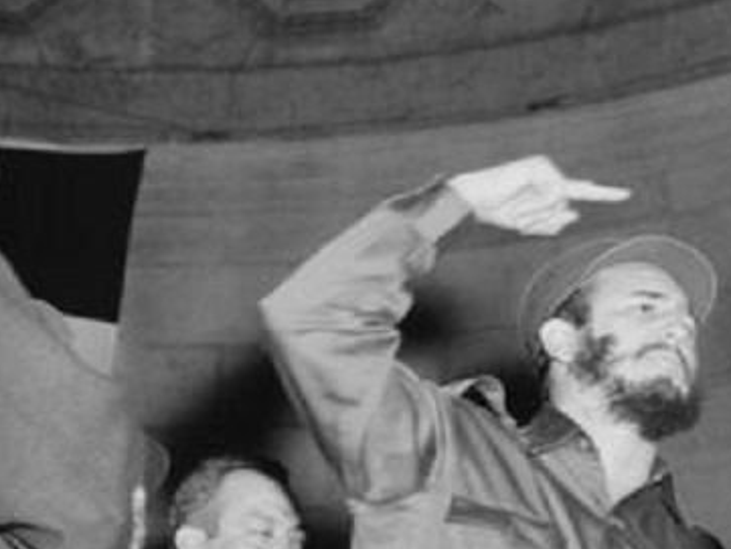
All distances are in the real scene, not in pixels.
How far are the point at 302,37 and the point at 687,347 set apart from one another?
4034mm

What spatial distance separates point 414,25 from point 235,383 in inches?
59.3

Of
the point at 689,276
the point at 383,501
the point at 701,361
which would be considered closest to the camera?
the point at 383,501

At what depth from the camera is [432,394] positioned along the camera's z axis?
5186 millimetres

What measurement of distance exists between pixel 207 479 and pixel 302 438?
2.14 m

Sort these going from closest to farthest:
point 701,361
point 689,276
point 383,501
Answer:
point 383,501, point 689,276, point 701,361

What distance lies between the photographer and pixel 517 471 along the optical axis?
5209 mm

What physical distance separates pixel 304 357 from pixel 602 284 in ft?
3.32

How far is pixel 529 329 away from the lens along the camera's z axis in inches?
230

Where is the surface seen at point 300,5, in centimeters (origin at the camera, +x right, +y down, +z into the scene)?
(-24, -99, 949)

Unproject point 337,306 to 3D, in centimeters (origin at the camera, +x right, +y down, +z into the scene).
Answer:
(-5, 6, 491)

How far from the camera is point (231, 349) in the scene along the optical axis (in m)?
8.88

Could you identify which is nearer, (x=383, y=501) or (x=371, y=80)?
(x=383, y=501)

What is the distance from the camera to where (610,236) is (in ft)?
28.4

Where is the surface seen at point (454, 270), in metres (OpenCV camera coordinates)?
(0.30, -0.01, 8.83)

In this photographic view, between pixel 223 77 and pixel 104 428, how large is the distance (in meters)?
6.66

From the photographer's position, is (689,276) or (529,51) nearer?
(689,276)

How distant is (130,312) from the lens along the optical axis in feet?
29.2

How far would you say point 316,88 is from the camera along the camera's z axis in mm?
9267

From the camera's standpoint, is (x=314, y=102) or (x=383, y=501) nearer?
(x=383, y=501)

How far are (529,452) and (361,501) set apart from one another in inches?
17.8

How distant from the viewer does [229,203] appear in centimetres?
904

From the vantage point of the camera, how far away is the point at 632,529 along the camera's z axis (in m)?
5.30
